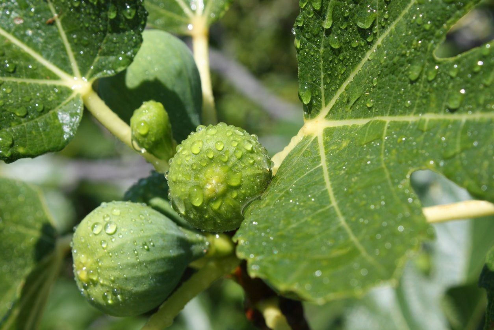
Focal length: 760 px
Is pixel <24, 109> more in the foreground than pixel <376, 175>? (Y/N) N
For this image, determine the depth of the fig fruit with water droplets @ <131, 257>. About 23.2cm from the camera.
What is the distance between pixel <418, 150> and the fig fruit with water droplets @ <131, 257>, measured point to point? That's roughly 9.1cm.
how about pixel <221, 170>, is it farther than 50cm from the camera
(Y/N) N
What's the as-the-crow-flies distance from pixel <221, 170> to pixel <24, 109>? About 8.0cm, straight-line.
